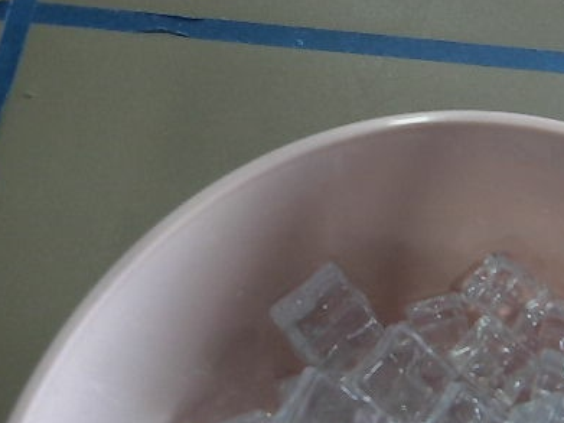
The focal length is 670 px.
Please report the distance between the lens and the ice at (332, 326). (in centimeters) ~20.0 centimeters
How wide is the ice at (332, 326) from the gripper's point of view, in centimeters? ~2.6 centimeters
